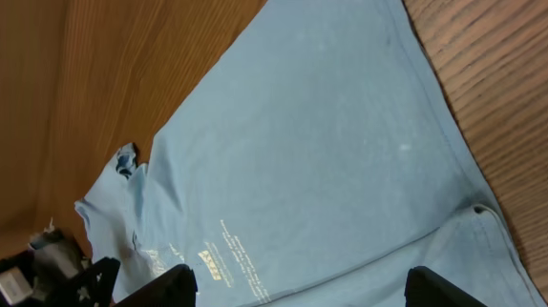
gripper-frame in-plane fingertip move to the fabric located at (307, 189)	Right: 0.2 in, then down: 2.3 in.
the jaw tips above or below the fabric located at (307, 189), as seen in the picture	Below.
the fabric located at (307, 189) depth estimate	10.7 in.
